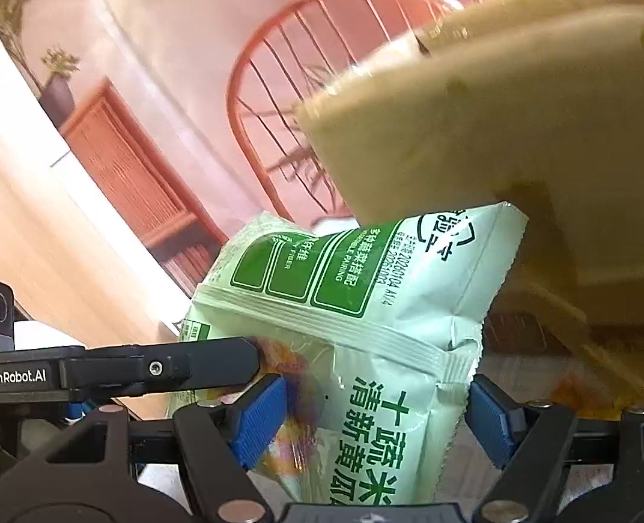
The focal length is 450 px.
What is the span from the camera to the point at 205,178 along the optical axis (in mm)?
710

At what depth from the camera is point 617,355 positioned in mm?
193

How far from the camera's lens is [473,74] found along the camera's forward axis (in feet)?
0.559

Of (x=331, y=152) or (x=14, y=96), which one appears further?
(x=14, y=96)

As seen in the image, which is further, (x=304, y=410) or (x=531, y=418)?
(x=304, y=410)

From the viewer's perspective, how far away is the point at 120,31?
575mm

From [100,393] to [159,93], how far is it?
0.607 m

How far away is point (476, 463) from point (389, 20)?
0.487 metres

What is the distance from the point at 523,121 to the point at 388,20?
0.393 metres

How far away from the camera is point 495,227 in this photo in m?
0.114

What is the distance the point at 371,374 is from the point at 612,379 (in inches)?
6.25

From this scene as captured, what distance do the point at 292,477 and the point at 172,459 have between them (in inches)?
2.17

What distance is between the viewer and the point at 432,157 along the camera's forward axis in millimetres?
214

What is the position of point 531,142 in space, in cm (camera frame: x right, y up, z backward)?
(9.1, 5.4, -17.7)

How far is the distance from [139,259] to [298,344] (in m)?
1.132

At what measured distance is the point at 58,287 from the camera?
996 millimetres

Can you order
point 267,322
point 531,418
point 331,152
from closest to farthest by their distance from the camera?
point 531,418 → point 267,322 → point 331,152

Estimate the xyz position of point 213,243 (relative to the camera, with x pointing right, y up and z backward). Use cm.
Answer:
(-19.4, 3.3, -78.4)

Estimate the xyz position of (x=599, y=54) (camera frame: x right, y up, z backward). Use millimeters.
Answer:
(102, 80, -132)

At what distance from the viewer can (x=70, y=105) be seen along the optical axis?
674 millimetres

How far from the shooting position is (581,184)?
0.177 meters

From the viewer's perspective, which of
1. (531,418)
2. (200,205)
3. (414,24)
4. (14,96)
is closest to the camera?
(531,418)

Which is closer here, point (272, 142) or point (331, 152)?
point (331, 152)
